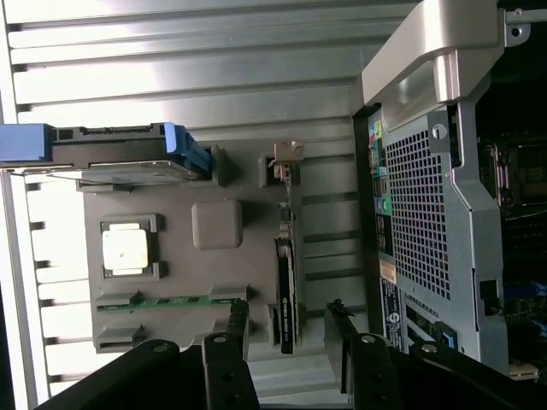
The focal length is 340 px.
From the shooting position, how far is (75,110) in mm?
342

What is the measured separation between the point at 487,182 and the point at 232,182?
25.5 centimetres

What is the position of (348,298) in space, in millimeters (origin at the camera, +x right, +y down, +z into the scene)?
(79, 94, 351)

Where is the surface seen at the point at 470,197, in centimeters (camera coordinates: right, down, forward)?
(11.1, -0.6, 18.8)

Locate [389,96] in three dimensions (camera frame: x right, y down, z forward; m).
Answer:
(0.093, -0.090, 0.267)

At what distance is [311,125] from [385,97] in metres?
0.090

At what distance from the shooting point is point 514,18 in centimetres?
18.0

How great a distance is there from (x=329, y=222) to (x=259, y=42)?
0.651 ft

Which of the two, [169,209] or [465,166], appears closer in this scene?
[465,166]

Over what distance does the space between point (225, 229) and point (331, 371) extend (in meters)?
0.237

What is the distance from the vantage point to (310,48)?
34.4 cm

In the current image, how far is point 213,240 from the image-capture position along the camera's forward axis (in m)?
0.201

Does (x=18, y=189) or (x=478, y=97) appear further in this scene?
(x=18, y=189)

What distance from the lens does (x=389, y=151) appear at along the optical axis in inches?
11.28

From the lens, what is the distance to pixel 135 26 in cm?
34.0

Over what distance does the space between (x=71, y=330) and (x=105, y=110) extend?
0.232 metres

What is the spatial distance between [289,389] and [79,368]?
22.0 cm

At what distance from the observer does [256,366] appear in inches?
13.78

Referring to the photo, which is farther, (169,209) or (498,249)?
(169,209)

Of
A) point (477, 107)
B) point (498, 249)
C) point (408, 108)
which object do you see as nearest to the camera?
point (498, 249)

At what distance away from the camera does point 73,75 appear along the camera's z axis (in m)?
0.341

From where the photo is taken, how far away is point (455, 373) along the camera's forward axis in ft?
0.274

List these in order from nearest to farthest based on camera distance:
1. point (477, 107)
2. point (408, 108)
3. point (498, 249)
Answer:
point (498, 249), point (408, 108), point (477, 107)
